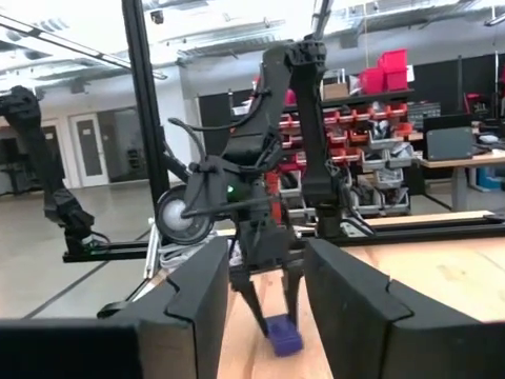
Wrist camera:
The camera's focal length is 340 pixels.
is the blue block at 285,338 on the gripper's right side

yes

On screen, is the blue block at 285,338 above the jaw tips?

no

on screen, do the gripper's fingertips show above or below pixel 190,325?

above

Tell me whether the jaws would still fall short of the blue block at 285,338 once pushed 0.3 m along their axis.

no

